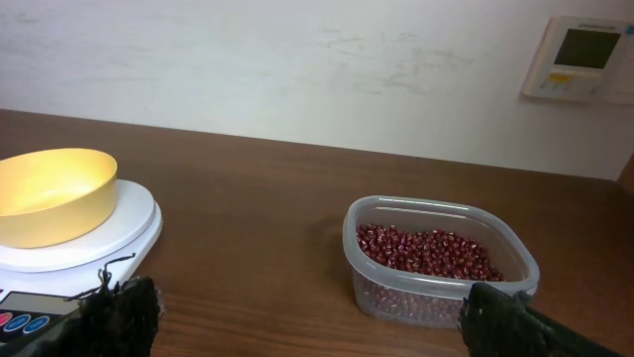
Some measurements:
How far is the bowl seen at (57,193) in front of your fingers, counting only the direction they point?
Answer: I'd say 23.0 centimeters.
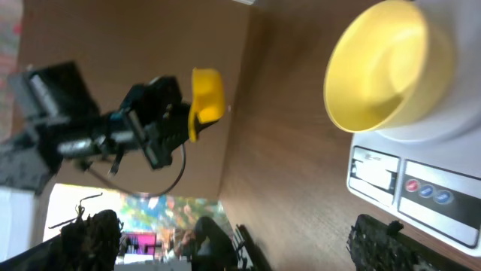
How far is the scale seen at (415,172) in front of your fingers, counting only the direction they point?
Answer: I'd say 12.7 centimeters.
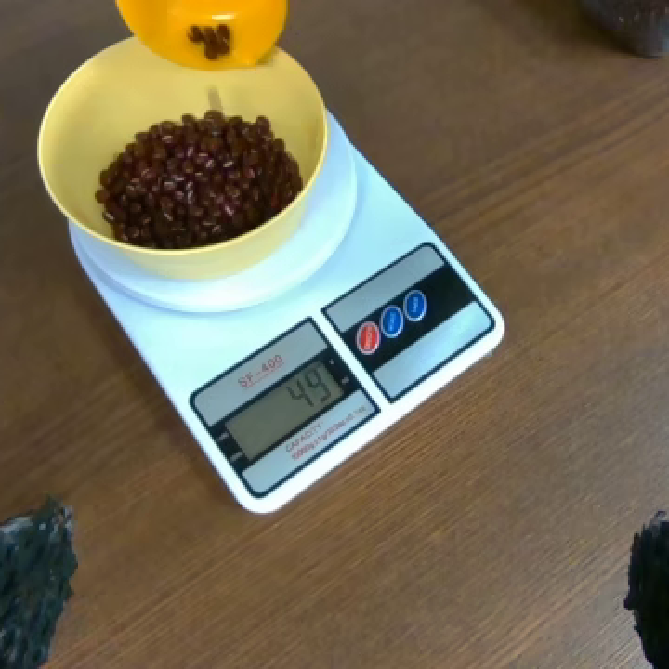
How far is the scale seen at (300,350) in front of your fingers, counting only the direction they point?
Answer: I'd say 18.0 centimeters.
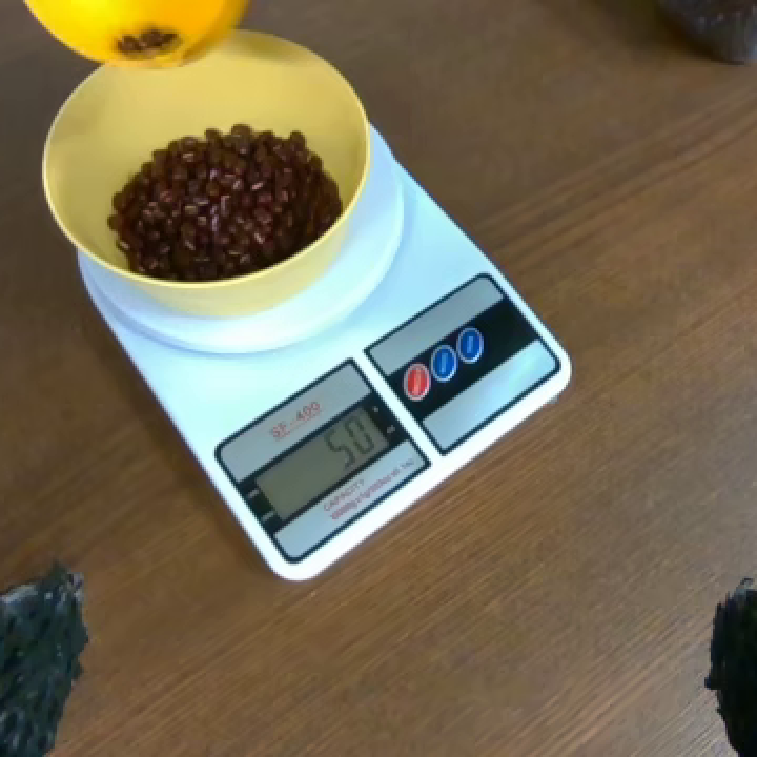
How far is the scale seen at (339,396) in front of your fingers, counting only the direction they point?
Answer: I'd say 18.0 centimeters.
